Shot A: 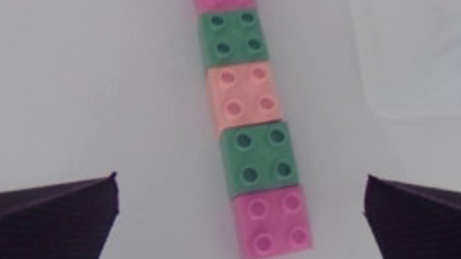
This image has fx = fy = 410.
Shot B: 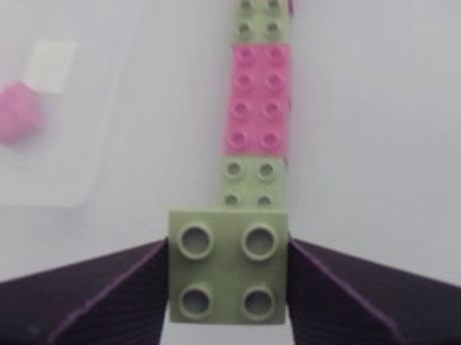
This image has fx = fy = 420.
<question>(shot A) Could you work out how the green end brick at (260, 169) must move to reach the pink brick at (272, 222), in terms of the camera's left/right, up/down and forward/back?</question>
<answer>5 mm right, 23 mm down, 9 mm back.</answer>
